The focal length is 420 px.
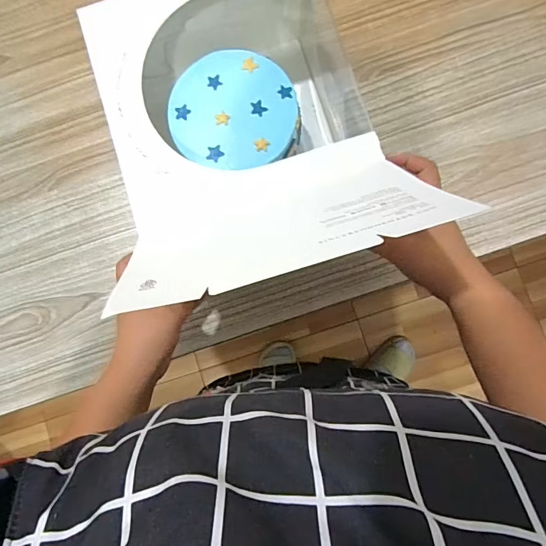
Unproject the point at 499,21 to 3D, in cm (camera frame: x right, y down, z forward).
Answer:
(27.7, -31.1, 53.6)

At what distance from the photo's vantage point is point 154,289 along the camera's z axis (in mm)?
248

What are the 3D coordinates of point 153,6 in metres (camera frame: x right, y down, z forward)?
(-0.110, -0.243, 0.381)

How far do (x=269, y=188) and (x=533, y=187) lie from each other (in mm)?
347

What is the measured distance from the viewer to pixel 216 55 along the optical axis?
424 mm

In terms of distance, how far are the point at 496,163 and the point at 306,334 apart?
0.840 m

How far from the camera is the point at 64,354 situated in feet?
1.649

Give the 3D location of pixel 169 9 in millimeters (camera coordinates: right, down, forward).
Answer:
(-96, -242, 384)

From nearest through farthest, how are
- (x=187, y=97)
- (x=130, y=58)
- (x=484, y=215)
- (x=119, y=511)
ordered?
(x=119, y=511) → (x=130, y=58) → (x=187, y=97) → (x=484, y=215)

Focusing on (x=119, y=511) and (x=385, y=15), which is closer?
(x=119, y=511)

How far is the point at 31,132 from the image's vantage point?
1.755ft

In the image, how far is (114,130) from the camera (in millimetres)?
372

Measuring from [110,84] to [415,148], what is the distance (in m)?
0.353

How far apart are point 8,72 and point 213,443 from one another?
59.6 cm

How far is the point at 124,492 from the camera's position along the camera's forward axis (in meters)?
0.162

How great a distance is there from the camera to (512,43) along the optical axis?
20.95 inches

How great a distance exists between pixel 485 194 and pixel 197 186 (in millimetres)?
353

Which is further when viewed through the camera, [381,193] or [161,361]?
[161,361]

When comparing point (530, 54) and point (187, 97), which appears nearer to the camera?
point (187, 97)

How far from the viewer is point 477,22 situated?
0.536 metres

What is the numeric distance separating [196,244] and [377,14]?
16.82 inches

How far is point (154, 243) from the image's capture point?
0.325 m

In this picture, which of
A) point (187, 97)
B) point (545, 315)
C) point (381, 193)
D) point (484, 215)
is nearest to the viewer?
point (381, 193)
